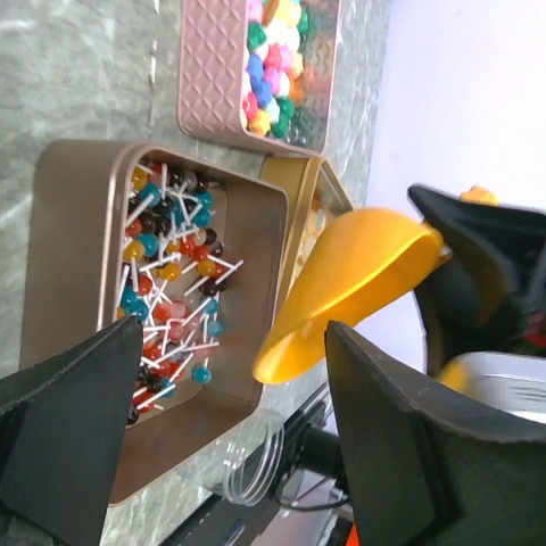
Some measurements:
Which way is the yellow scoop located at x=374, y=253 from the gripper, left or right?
Right.
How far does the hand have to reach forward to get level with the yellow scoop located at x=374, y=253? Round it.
~4 centimeters.
